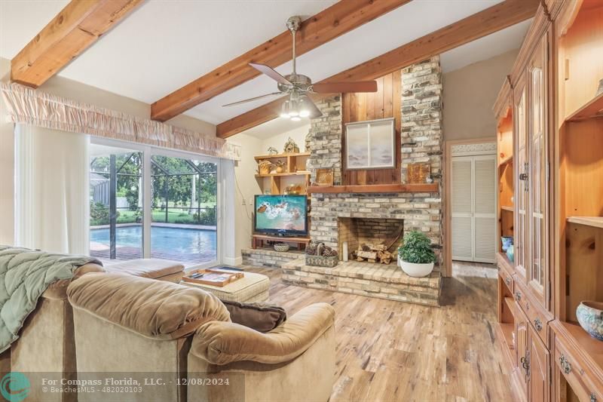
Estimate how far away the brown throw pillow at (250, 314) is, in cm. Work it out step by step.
Edges: (227, 309), (286, 315)
Actual size ≈ 25.9 cm
Apparent size = sqrt((286 - 227)^2 + (315 - 309)^2) = 59 px
Focal length ≈ 290 px
Depth = focal length * actual size / apparent size = 290 * 25.9 / 59 = 127.3 cm
